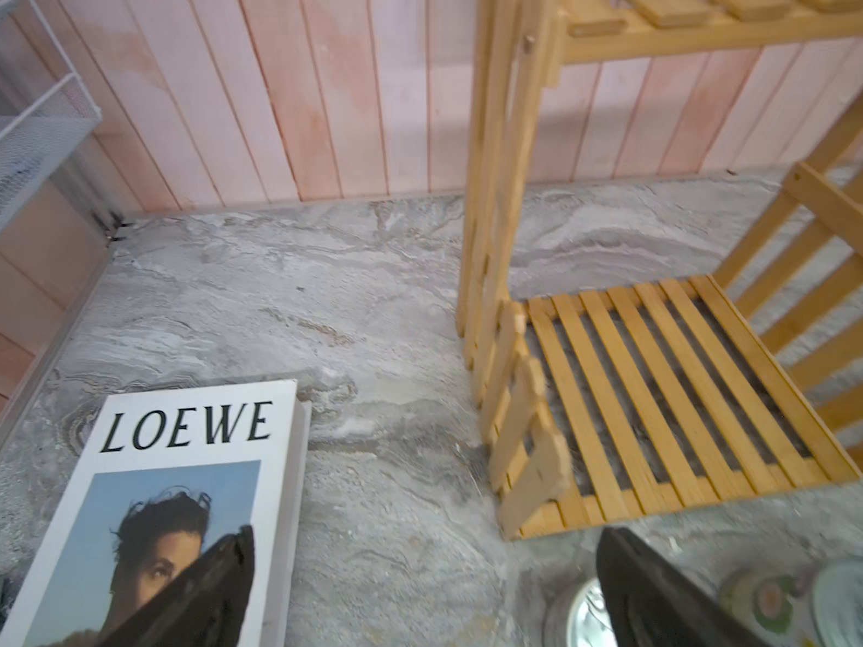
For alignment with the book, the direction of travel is left.
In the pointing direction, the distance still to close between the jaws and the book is 14.7 centimetres.
